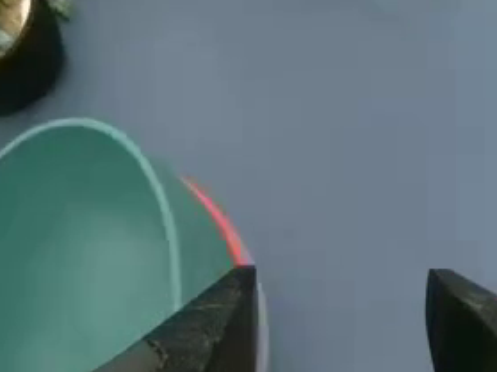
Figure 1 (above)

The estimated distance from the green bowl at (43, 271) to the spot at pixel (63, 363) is 0.04 meters.
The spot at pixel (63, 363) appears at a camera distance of 0.26 meters.
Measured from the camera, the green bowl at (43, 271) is 0.27 meters away.
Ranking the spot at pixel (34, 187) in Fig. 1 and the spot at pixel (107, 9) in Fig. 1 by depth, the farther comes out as the spot at pixel (107, 9) in Fig. 1.
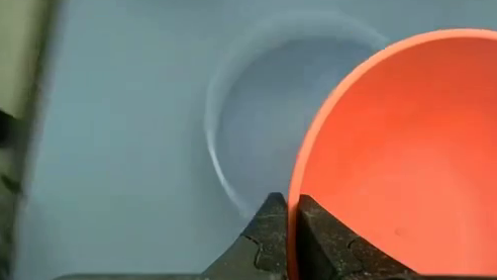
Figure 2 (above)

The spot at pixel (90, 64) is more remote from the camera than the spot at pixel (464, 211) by 0.17 meters.
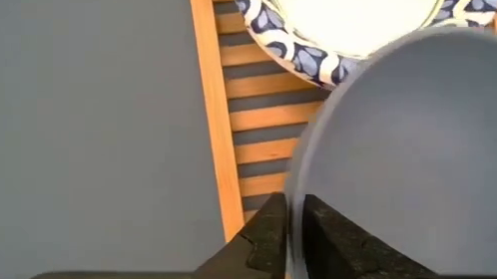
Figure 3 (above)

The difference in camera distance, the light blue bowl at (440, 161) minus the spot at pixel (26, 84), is -0.13 meters.
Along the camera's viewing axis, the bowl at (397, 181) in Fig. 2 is 0.14 meters out.
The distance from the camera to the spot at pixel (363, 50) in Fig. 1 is 0.35 meters.
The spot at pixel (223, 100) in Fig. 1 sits 0.36 meters from the camera.
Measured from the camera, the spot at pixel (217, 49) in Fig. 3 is 0.26 meters away.
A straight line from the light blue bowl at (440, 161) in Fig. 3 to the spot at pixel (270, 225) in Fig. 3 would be 0.10 meters long.
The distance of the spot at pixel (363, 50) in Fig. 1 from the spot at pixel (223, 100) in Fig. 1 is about 0.09 meters.
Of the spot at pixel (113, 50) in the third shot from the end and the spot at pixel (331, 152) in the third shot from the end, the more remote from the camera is the spot at pixel (113, 50) in the third shot from the end.
